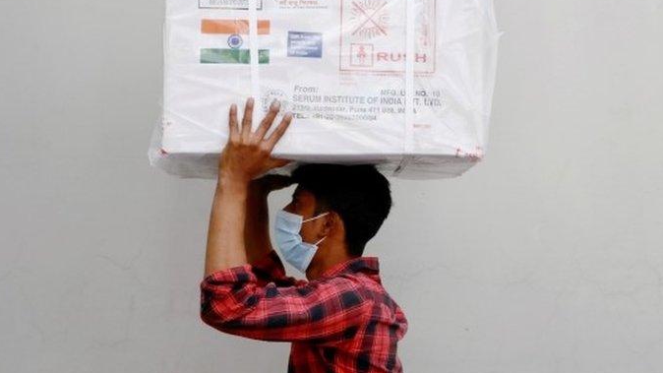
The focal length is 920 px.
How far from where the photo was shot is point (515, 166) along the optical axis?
304 cm

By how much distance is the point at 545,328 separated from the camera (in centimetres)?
303

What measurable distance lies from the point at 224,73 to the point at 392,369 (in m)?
0.78

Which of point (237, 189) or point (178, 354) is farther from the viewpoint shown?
point (178, 354)

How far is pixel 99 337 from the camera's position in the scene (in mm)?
2936

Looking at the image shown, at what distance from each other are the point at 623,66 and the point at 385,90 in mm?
1373

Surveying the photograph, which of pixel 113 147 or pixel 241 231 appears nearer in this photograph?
pixel 241 231

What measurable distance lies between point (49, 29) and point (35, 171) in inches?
18.3

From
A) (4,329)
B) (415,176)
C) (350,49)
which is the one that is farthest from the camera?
(4,329)

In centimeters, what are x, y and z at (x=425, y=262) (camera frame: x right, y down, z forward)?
(31, 25, 303)

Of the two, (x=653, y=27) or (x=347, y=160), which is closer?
(x=347, y=160)

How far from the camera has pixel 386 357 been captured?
2.10 meters

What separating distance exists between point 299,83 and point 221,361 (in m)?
1.28

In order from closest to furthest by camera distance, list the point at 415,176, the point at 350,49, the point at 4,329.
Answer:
the point at 350,49
the point at 415,176
the point at 4,329

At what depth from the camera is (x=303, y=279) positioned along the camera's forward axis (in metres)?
3.00

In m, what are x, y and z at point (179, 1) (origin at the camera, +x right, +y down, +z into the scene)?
(-0.33, -0.40, 1.99)

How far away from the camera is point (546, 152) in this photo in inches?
120

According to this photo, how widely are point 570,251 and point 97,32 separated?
170cm

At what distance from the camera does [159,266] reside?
296 cm

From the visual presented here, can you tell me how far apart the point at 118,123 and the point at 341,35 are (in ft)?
3.93

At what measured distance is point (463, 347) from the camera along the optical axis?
119 inches

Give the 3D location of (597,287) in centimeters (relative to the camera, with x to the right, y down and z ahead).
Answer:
(87, 33, 305)

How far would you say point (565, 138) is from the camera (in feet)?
10.0
